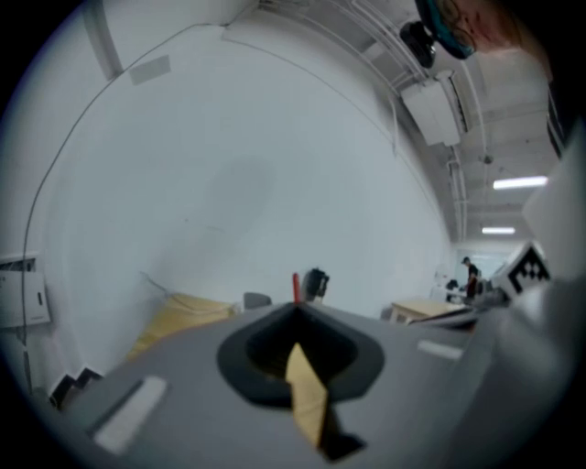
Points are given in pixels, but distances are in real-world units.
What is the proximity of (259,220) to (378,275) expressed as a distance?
873mm

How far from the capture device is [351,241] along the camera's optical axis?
70.8 cm

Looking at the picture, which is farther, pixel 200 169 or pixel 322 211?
pixel 322 211

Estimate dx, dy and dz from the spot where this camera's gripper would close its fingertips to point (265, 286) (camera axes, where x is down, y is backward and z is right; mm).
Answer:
(143, -389, -113)

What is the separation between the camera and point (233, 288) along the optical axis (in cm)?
44.6

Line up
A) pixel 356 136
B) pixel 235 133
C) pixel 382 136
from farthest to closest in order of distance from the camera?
1. pixel 382 136
2. pixel 356 136
3. pixel 235 133

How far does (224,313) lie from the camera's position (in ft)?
1.193

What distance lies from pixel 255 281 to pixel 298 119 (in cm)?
75.8

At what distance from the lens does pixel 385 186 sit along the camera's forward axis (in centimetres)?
90.1

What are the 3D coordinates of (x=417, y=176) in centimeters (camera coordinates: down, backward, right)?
(-74.6, -133.9, 158.9)

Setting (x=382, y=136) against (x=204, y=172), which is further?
(x=382, y=136)

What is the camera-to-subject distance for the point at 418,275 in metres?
1.384

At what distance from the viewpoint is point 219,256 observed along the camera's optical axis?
1.398 ft

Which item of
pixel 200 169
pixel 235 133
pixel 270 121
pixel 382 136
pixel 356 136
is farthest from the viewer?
pixel 382 136

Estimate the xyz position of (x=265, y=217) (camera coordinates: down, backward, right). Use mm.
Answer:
(-62, -499, -105)

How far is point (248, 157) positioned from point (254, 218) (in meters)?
0.236

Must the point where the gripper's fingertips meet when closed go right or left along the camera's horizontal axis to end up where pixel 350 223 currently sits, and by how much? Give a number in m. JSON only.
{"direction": "right", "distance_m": 0.293}

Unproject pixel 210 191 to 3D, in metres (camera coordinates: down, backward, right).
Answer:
(-0.142, -0.410, -0.279)

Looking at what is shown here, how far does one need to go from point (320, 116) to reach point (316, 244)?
0.697 m

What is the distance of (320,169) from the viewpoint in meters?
0.614

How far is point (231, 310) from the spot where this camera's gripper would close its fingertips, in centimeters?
40.5

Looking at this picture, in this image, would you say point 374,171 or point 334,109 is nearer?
point 334,109

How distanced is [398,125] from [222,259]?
2.294 meters

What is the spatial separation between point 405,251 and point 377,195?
68.0 centimetres

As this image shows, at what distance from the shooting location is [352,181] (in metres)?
0.721

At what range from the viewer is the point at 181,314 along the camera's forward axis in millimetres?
273

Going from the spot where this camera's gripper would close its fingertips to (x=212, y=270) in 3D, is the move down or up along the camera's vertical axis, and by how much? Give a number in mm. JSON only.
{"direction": "down", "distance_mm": 68}
